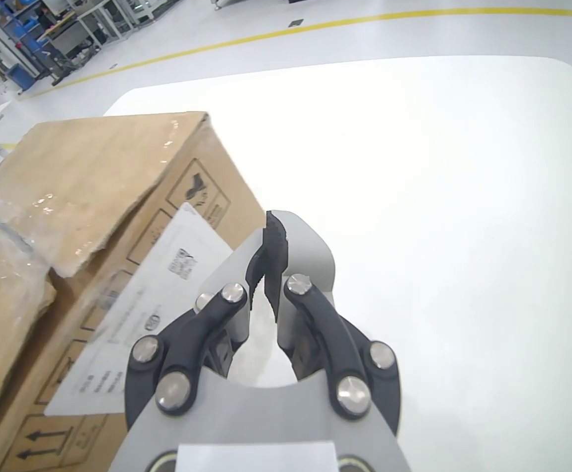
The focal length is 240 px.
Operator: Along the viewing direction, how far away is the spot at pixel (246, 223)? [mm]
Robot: 217 mm
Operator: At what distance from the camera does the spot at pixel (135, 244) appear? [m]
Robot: 0.124 m
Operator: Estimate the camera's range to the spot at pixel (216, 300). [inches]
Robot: 3.2 in
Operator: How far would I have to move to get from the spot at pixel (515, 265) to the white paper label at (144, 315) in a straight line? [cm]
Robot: 29.0 cm
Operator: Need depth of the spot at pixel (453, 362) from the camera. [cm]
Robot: 18.6 cm
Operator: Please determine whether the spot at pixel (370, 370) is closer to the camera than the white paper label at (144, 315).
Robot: Yes
